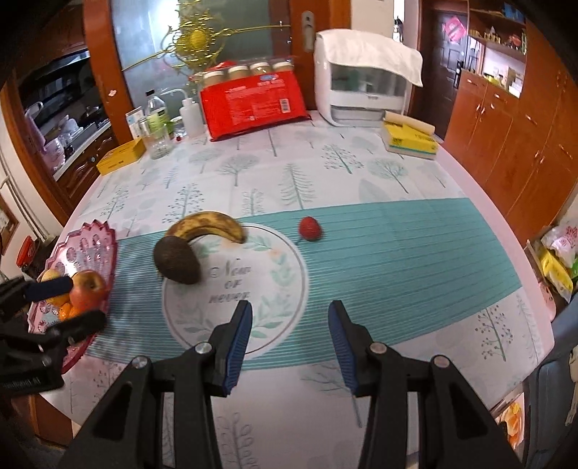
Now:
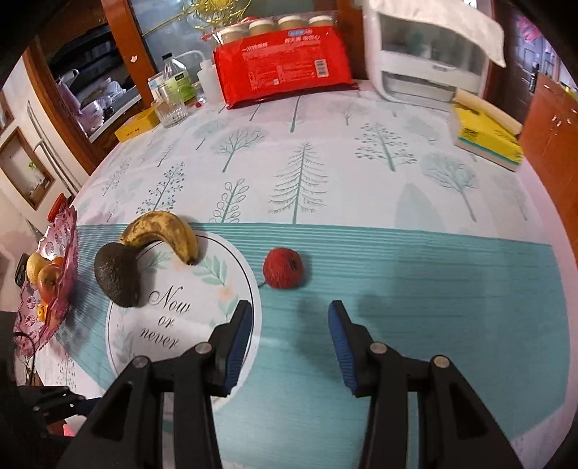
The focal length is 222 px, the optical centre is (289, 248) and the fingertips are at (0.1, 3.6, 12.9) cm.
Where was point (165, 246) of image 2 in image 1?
[211, 238]
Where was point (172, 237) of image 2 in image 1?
[225, 225]
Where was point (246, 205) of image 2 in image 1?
[266, 203]
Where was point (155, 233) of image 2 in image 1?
[204, 227]
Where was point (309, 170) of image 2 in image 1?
[298, 179]
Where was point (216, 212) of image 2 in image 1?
[244, 210]
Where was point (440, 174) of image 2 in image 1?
[381, 170]
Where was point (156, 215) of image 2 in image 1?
[202, 214]
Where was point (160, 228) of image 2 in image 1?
[209, 222]
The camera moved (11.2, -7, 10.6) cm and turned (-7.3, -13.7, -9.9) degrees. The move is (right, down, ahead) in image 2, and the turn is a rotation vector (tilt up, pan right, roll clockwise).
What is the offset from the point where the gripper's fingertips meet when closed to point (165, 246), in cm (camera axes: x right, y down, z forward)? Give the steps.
Match in image 1: (211, 238)
Lens distortion: too large to triangulate
Depth ≈ 23.3 cm
Right of the camera ≈ -14.7 cm
Down from the camera ≈ -0.2 cm
From the fingertips = (right, down, depth) - fingertips = (-14.7, -0.2, 23.3) - (0.1, 3.6, 12.9) = (-14.8, -3.8, 10.4) cm
Is that point where the fingertips would close? no
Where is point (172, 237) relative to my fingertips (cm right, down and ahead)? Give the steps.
Match in image 1: (225, 225)
Lens distortion: too large to triangulate
Depth ≈ 20.5 cm
Right of the camera ≈ -12.0 cm
Down from the camera ≈ -1.1 cm
From the fingertips = (right, down, depth) - fingertips = (-12.0, -1.1, 20.5) - (0.1, 3.6, 12.9) = (-12.1, -4.7, 7.6) cm
Is that point where the fingertips would close? no
